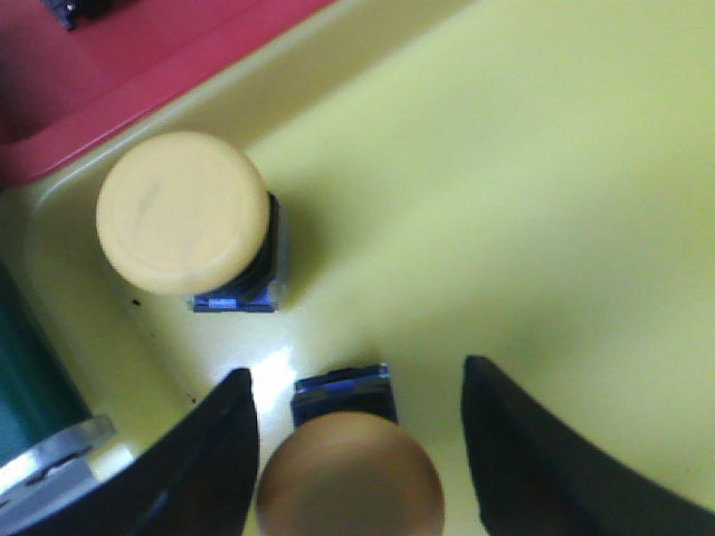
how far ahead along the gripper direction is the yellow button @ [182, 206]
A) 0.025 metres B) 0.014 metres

A

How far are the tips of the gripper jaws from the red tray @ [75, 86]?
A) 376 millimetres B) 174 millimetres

B

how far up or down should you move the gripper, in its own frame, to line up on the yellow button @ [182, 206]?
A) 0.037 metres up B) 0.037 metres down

A

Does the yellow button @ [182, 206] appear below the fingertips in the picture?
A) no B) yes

A

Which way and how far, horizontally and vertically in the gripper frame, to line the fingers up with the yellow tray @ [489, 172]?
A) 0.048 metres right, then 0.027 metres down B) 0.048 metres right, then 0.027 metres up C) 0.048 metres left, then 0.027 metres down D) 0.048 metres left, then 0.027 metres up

B

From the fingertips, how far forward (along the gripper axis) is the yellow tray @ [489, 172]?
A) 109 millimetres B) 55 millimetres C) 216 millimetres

A

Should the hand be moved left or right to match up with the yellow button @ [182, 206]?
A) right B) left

B

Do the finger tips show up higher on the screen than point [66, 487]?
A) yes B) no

A

